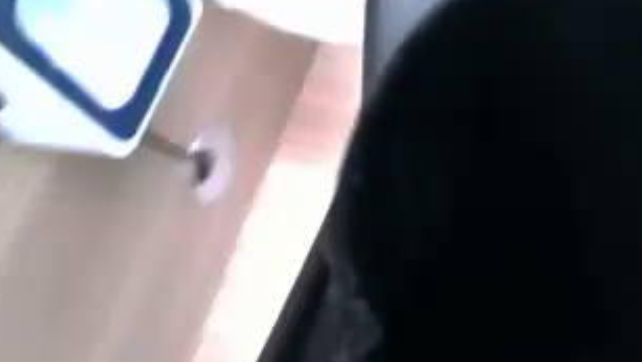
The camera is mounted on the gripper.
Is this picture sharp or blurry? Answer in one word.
Blurry

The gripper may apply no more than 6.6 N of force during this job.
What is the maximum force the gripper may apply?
The gripper may apply at most 6.6 N.

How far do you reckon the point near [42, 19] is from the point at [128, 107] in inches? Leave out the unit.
2.3

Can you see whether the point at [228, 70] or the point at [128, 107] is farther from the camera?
point at [228, 70]

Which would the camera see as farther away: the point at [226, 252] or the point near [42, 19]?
point at [226, 252]

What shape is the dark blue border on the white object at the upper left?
Four-sided with rounded corners

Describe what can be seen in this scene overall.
A white object with a dark blue border is at the upper left, over a brown, wood-like surface. Near it is a small pale spot with a dark centre. A large black shape fills most of the right side.

